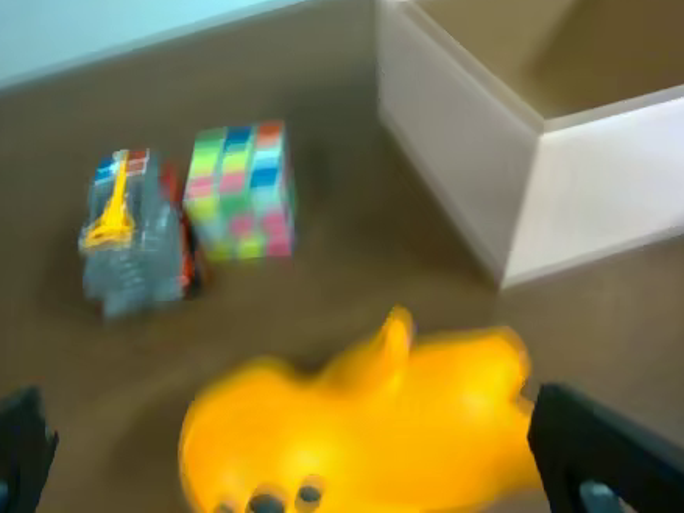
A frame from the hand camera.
(1) Image-space vertical direction needed to move the yellow toy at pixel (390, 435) onto the colour cube at pixel (240, 194): up or down?
1) up 2) down
Solution: 1) up
(2) Which side of the image would the yellow toy move toward on its way to the colour cube at pixel (240, 194), the left or the right?
1) right 2) left
Solution: 2) left
(3) relative to the camera, is the yellow toy farther or closer than the colour cube at pixel (240, 194)?
1) closer 2) farther
Solution: 1) closer
